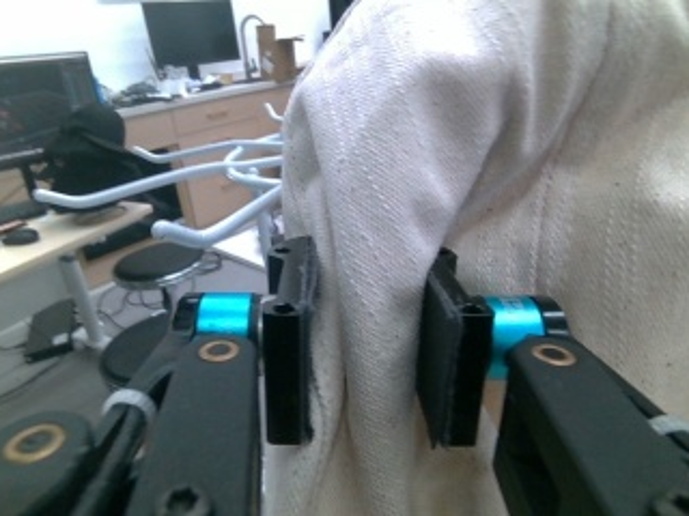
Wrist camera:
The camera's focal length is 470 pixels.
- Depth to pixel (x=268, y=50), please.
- 117.6 inches
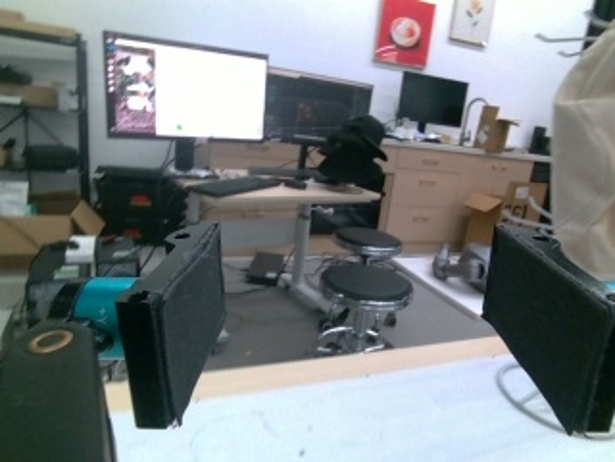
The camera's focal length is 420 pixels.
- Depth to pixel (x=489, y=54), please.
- 144.6 inches
